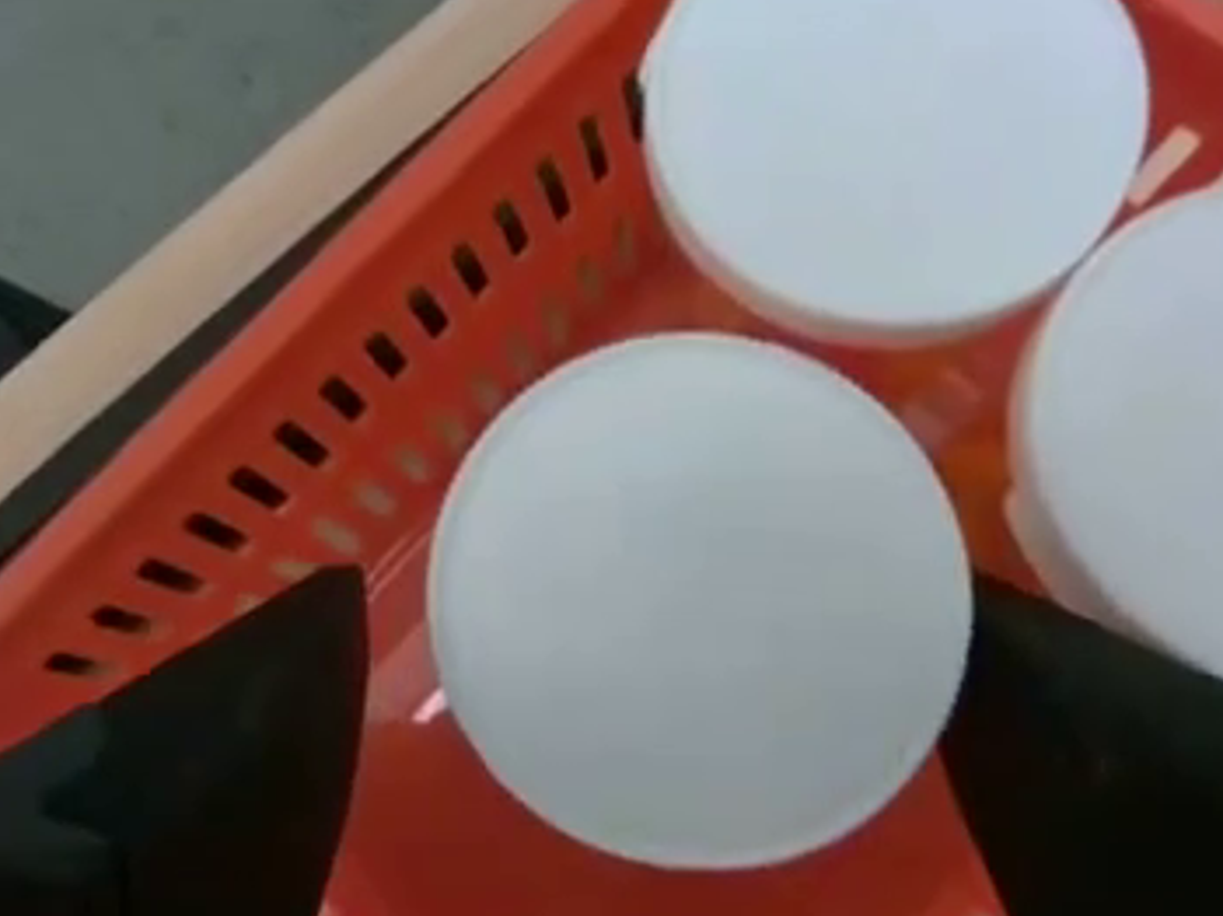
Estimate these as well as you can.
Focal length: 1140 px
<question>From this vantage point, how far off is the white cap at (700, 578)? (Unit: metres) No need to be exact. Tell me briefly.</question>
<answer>Relative to the camera, the white cap at (700, 578) sits at a depth of 0.09 m.</answer>
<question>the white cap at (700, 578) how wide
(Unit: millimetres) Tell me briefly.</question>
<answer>The white cap at (700, 578) measures 43 mm across.</answer>
